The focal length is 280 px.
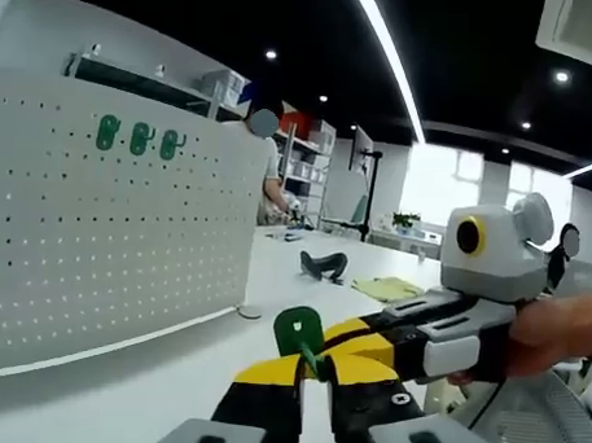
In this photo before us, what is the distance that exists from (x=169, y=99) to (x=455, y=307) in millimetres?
3125

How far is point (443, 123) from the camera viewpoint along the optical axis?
4.33m

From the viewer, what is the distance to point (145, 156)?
0.34 m

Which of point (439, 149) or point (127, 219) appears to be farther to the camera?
point (439, 149)

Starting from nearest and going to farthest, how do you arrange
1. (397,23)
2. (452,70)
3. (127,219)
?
1. (127,219)
2. (397,23)
3. (452,70)

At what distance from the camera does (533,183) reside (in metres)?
4.00

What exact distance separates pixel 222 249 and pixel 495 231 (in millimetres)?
462

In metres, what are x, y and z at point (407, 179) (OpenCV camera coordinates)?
(2.378, -0.913, 5.488)

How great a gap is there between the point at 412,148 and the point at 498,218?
612.1 centimetres

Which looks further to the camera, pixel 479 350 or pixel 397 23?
pixel 397 23

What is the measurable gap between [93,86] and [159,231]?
23.6cm

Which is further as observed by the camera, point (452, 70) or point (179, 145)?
point (452, 70)

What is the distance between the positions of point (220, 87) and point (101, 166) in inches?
105.60

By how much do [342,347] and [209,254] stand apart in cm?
40.2

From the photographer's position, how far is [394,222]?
3.99m

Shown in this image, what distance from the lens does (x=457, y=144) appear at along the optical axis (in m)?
4.86

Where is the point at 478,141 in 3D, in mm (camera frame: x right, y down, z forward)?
(3779, -1692, 4616)

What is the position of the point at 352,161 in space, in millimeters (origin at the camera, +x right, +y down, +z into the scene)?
(429, -458, 2014)

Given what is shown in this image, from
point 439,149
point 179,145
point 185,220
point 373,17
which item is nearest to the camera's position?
point 179,145

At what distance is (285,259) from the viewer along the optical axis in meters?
1.12

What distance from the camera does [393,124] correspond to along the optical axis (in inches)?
207.54

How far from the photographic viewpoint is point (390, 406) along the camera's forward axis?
6.0cm

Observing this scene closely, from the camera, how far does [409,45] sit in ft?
8.35
